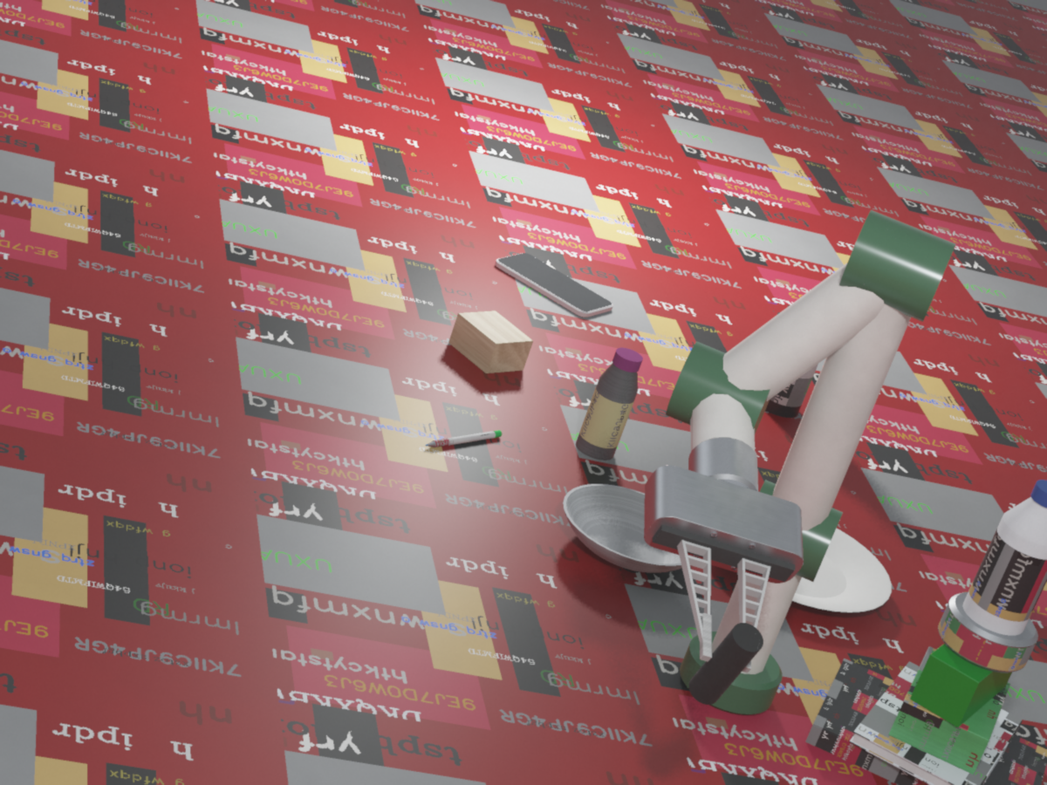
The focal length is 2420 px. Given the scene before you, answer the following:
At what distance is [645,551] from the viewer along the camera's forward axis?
2.414 m

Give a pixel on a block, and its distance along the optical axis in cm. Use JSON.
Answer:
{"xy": [490, 342], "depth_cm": 267.3}

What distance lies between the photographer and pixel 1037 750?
2.268 metres

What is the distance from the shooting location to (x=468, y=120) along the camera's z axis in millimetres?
3421

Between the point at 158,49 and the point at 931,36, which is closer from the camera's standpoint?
the point at 158,49

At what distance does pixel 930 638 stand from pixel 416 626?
0.586 metres

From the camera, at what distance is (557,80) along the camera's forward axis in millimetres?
3718

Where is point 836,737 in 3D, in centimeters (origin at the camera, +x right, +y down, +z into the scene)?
(28.2, 31.1, 217.9)

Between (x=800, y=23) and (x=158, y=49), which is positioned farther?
(x=800, y=23)

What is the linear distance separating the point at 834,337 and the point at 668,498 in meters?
0.202

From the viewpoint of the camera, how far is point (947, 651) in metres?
2.164

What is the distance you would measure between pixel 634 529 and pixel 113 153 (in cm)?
87.7

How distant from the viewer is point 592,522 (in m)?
2.430

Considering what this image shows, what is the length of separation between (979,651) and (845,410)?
27.4 centimetres

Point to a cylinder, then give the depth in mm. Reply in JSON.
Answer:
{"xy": [726, 663], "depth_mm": 1846}

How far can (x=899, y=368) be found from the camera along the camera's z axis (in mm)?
3086

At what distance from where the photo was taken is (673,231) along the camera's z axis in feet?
10.753

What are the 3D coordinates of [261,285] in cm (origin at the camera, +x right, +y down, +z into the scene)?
(-29.4, -12.0, 270.6)

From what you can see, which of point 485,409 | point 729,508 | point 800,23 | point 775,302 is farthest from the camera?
point 800,23
